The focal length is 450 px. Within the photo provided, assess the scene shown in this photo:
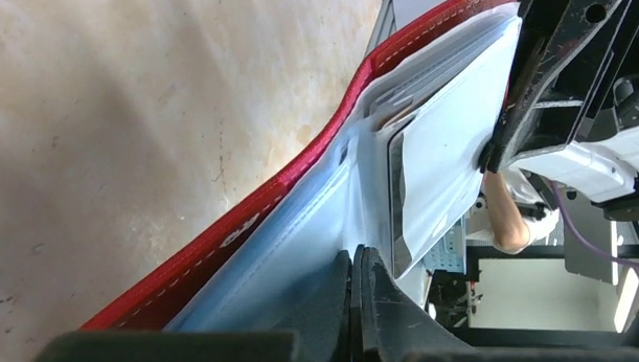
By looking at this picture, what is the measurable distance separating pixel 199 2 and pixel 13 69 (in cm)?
9.5

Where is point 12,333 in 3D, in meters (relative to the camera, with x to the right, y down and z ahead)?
(-0.074, 0.037, 0.114)

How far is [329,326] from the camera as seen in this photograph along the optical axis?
0.084m

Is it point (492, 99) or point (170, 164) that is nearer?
point (492, 99)

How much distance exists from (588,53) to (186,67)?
0.177m

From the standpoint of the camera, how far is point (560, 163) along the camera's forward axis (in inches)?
17.25

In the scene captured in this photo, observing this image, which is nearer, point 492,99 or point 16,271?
point 16,271

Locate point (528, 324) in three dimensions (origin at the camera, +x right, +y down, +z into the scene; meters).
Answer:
(2.518, 1.729, 5.156)

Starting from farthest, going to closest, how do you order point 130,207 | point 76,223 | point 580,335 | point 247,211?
point 580,335 → point 130,207 → point 76,223 → point 247,211

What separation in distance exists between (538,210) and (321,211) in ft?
4.705

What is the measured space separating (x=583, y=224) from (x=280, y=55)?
3.173 feet

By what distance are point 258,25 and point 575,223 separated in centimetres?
100.8

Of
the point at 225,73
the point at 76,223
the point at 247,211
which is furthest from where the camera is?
the point at 225,73

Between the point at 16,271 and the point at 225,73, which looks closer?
the point at 16,271

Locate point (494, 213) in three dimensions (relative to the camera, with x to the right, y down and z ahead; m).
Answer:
(0.563, 0.106, 1.407)

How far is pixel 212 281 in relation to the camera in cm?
9.4

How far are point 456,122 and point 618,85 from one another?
0.235 m

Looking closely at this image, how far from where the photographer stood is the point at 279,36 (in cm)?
27.7

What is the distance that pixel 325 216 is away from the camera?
4.57 inches

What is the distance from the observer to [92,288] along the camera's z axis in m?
0.137

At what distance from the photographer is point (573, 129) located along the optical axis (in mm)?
214

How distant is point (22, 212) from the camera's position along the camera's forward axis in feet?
0.388

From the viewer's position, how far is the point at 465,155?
160mm
